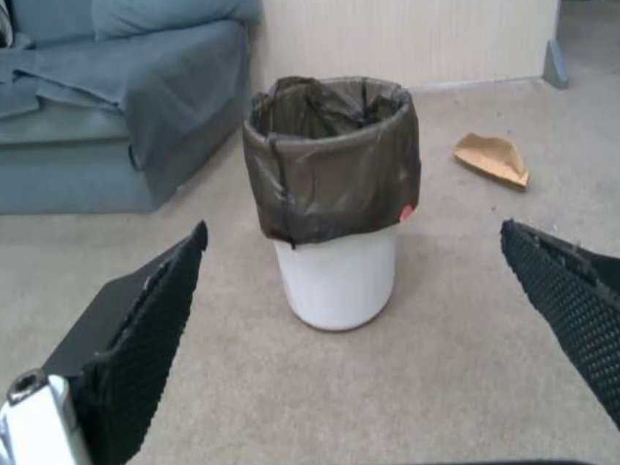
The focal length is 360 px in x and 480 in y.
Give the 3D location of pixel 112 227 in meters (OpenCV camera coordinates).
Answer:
(-0.532, -0.010, 0.984)

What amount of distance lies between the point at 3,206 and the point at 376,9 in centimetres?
141.6

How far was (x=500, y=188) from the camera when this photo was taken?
864 millimetres

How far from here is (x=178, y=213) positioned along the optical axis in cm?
100.7

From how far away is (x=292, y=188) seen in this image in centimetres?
49.8

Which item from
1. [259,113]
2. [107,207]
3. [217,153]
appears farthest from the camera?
[217,153]

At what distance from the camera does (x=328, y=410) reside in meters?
0.521

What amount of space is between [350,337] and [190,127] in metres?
0.741

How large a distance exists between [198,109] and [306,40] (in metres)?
0.652

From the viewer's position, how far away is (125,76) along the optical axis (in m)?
0.877

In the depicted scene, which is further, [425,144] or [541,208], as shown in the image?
[425,144]

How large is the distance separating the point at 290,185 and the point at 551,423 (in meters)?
0.410

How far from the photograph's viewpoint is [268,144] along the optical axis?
0.479 meters

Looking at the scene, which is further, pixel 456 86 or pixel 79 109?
pixel 456 86

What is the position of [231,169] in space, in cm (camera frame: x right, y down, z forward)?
(-25.6, -15.4, 118.4)

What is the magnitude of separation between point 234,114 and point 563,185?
3.717ft

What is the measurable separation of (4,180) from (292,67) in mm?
1082

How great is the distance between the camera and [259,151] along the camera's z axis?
19.55 inches

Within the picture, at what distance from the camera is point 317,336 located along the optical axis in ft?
2.054

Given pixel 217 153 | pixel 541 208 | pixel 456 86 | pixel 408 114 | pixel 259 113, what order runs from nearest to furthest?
pixel 408 114 → pixel 259 113 → pixel 541 208 → pixel 217 153 → pixel 456 86

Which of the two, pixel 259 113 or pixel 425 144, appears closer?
pixel 259 113

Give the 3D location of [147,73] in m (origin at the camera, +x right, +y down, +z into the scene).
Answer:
(-0.418, -0.307, 0.927)

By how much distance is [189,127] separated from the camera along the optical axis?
108.3cm
